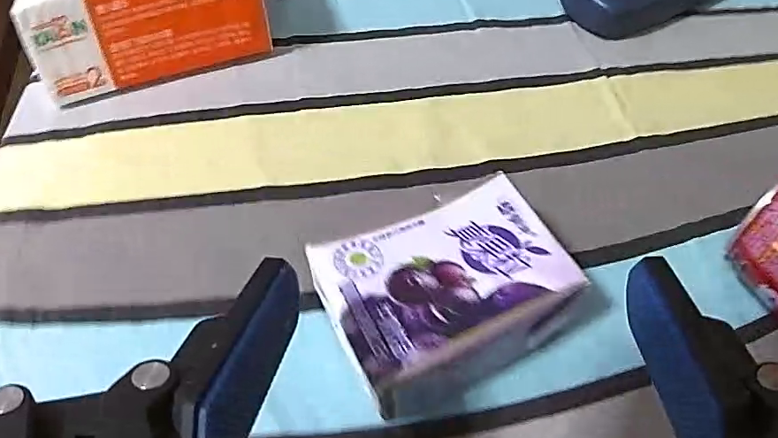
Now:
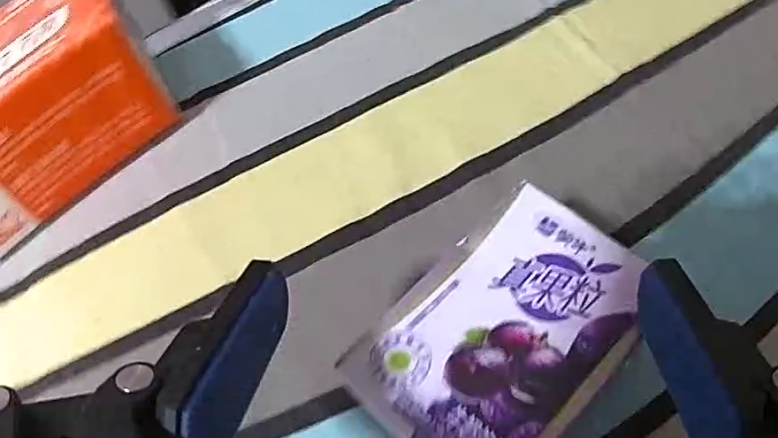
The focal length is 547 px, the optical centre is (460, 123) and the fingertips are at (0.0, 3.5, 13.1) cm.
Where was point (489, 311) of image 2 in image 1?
[438, 249]
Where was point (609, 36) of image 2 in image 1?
[639, 105]
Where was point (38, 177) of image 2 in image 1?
[134, 49]
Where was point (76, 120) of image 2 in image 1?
[187, 16]
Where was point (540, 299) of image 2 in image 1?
[479, 254]
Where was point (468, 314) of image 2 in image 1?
[421, 246]
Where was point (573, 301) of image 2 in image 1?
[503, 264]
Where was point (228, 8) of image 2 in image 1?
out of view
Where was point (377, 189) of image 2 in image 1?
[411, 157]
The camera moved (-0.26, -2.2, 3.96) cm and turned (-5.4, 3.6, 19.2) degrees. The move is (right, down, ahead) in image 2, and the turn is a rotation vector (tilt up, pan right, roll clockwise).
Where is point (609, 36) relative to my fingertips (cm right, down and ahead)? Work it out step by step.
Match in image 1: (639, 105)
Lens distortion: small
Corrected for the turn = (639, 105) rotated by (5.4, -3.6, -19.2) degrees = (580, 3)
Parallax in y = 3 - 36 = -33 px
Pixels from centre = 3 - 123 = -120 px
Depth = (focal length * move down - pixels from centre * move ahead) / parallax = (547 * (-2.2) - (-120) * 3.96) / (-33) = (-1203.4 - (-475.2)) / (-33) = -728.2 / (-33) = 22.1 cm
Right of the camera ≈ 6.2 cm
Down from the camera ≈ -3.6 cm
Offset = (right, down, depth) - fingertips = (6.2, -3.6, 22.1) - (0.0, 3.5, 13.1) = (6.2, -7.1, 9.0) cm
Would the fingertips close on that exact spot? no
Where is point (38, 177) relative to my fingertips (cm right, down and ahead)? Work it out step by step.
Match in image 1: (134, 49)
Lens distortion: too large to triangulate
Estimated depth ≈ 17.1 cm
Right of the camera ≈ -17.0 cm
Down from the camera ≈ 2.2 cm
Offset = (right, down, depth) - fingertips = (-17.0, 2.2, 17.1) - (0.0, 3.5, 13.1) = (-17.0, -1.3, 4.0) cm
Would the fingertips close on that exact spot? no
